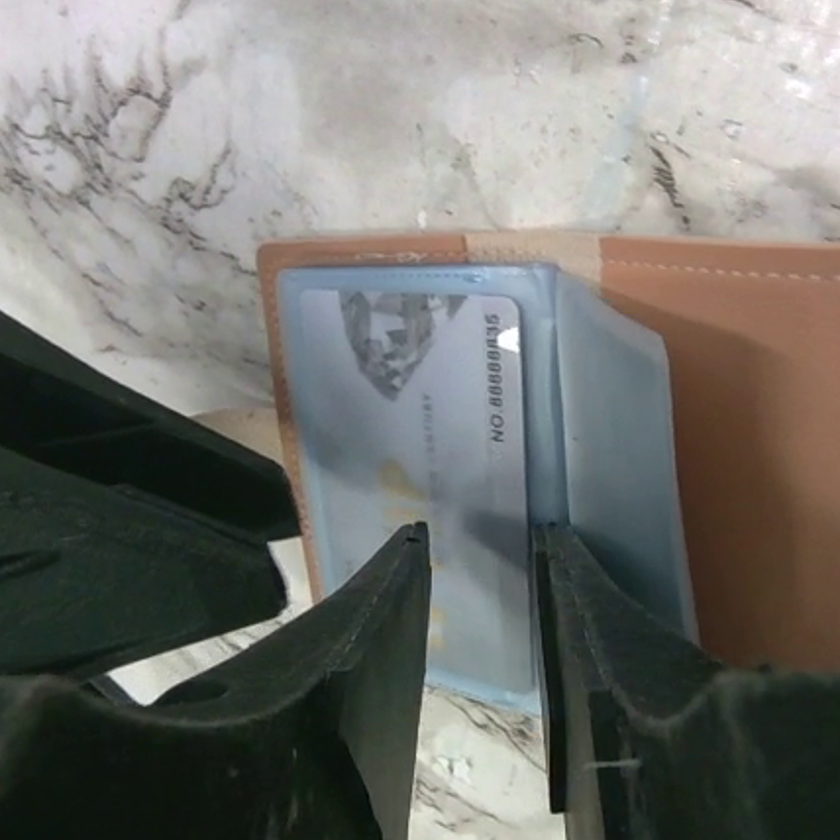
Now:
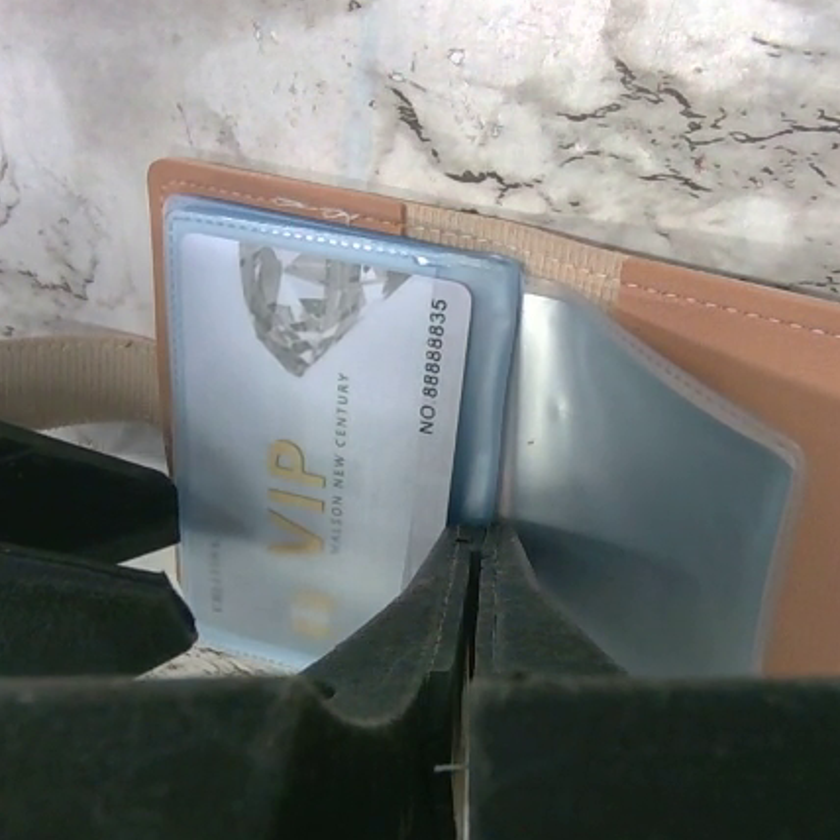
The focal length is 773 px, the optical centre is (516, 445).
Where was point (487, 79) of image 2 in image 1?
[761, 157]
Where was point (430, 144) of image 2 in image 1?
[683, 210]
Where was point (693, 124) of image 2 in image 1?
out of view
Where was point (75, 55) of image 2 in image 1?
[320, 59]
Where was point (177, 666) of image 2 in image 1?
hidden
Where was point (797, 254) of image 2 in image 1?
out of view
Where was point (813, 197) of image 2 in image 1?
out of view
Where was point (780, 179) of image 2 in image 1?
out of view
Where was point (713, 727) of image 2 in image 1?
on the gripper
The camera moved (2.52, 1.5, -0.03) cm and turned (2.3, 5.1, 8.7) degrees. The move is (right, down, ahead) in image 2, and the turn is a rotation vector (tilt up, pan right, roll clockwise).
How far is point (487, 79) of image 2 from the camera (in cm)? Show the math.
Same point in image 1: (761, 157)
Lens distortion: small
Corrected for the turn = (761, 157) rotated by (-2.3, -5.1, -8.7) degrees = (642, 170)
Shift in x = 642 − 487 = 155 px
Pixels from centre = 642 − 516 = 126 px
Depth = (focal length × move right − pixels from centre × move ahead) ÷ shift = (773 × 2.52 − 126 × (-0.03)) ÷ 155 = (1947.96 − (-3.78)) ÷ 155 = 1951.74 ÷ 155 = 12.6 cm
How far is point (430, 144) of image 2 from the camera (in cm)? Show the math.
Same point in image 1: (683, 210)
Lens distortion: small
Corrected for the turn = (683, 210) rotated by (-2.3, -5.1, -8.7) degrees = (577, 229)
Shift in x = 577 − 430 = 147 px
Pixels from centre = 577 − 516 = 61 px
Depth = (focal length × move right − pixels from centre × move ahead) ÷ shift = (773 × 2.52 − 61 × (-0.03)) ÷ 147 = (1947.96 − (-1.83)) ÷ 147 = 1949.79 ÷ 147 = 13.3 cm
